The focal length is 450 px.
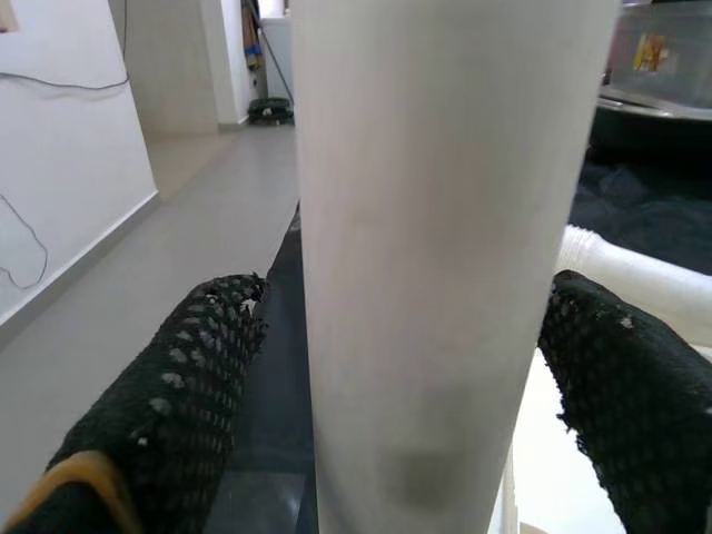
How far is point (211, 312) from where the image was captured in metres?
0.078

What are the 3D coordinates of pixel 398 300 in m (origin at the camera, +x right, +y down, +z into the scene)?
(0.005, 0.005, 0.063)

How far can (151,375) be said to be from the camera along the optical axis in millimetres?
64

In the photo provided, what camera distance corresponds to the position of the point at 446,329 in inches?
2.53

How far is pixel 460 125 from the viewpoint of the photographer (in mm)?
52

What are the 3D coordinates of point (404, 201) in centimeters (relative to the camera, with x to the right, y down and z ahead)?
(0.5, -0.8, 5.7)

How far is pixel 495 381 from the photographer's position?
0.071 m

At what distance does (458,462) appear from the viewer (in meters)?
0.077

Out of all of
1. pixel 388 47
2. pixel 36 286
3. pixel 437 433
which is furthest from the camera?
pixel 36 286

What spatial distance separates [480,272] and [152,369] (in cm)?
4.9

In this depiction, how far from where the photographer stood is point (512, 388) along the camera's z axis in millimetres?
74

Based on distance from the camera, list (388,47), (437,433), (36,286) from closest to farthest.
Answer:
(388,47), (437,433), (36,286)

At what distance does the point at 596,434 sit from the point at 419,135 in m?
0.056

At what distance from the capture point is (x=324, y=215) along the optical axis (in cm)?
6.5

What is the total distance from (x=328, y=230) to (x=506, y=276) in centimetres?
2.6

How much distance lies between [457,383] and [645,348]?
2.9 centimetres

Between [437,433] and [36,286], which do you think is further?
[36,286]

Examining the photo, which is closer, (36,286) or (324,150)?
(324,150)

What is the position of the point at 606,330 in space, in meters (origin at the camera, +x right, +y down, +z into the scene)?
(0.041, 0.010, 0.075)

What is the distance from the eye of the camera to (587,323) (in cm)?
7.8

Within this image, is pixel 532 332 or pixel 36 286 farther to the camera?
pixel 36 286
